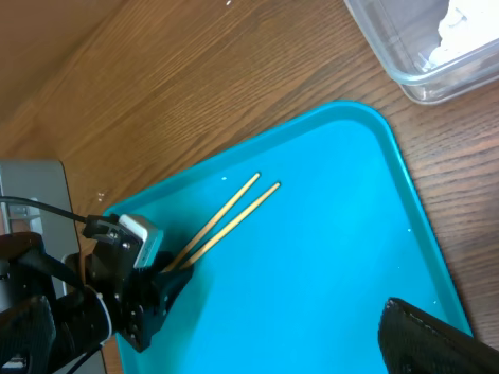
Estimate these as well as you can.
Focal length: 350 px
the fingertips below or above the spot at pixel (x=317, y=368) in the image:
above
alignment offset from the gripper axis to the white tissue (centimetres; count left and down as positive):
[-18.7, -8.0]
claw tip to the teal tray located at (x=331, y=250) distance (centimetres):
26.3
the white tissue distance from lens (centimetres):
24.2
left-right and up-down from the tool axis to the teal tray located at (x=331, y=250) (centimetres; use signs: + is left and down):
[-11.1, 12.0]
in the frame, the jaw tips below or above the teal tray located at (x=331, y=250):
below
